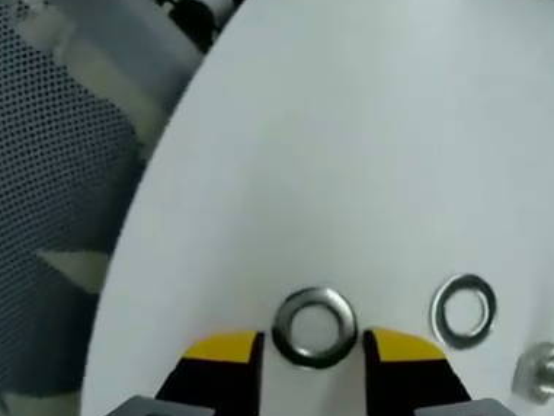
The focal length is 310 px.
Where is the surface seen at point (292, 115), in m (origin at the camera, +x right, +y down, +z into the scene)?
(0.008, -0.050, 0.162)

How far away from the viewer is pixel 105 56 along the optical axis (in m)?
0.144

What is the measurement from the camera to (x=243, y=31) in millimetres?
191

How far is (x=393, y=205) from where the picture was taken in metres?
0.139

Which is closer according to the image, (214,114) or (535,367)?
(535,367)

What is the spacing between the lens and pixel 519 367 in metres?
0.102

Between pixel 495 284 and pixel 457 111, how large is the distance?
0.327 feet

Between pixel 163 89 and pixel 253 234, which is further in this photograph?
pixel 163 89

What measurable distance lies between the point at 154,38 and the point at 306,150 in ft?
0.395

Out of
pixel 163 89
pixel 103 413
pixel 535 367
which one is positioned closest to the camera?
pixel 535 367

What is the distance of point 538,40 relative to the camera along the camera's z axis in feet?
0.540

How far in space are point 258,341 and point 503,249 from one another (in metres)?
0.124

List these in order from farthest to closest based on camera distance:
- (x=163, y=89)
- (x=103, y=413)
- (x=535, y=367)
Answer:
(x=163, y=89)
(x=103, y=413)
(x=535, y=367)

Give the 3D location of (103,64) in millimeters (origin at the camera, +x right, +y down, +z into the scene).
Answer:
(-103, -81, 146)

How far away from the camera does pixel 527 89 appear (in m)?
0.150

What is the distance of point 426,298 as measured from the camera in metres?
0.123

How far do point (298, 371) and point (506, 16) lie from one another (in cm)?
31.1

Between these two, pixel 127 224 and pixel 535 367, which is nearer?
pixel 535 367

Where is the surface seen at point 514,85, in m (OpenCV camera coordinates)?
(0.160, -0.084, 0.153)

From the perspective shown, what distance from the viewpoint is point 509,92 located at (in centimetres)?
15.1

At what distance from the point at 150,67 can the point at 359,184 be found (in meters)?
0.145

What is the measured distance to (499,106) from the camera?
0.488 ft

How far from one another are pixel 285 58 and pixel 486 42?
0.503ft
